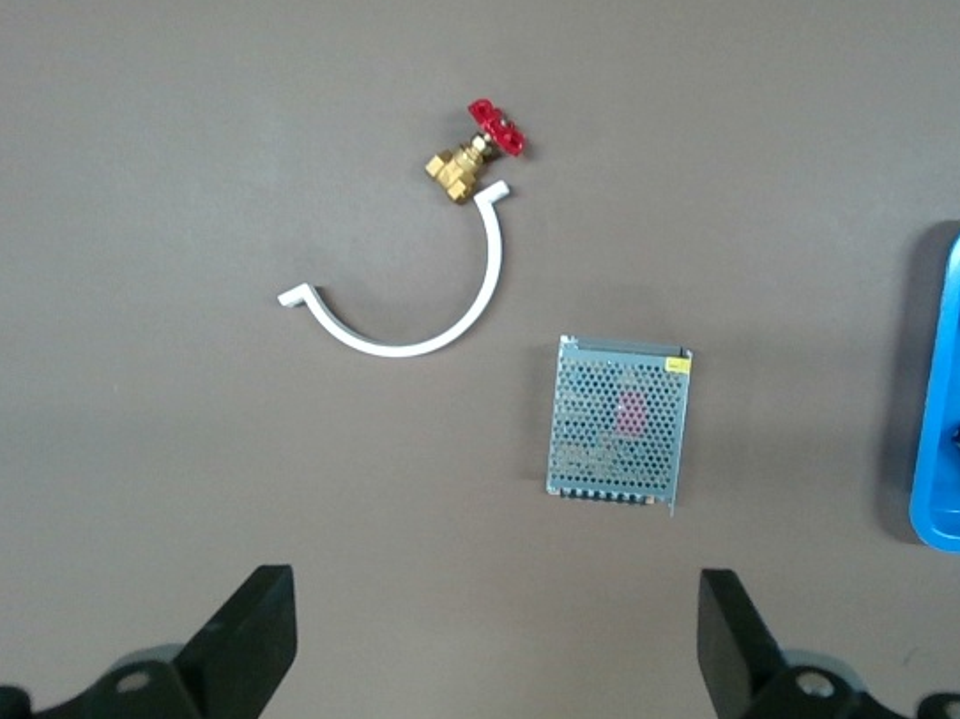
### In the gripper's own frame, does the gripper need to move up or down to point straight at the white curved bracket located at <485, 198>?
up

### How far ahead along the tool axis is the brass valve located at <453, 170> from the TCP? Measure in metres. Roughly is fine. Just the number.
0.37

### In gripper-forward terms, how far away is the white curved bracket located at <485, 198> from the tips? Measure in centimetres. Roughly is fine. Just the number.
37

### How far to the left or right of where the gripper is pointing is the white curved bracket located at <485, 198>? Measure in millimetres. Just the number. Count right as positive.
-32

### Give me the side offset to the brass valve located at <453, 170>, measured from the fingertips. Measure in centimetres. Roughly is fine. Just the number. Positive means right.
-6

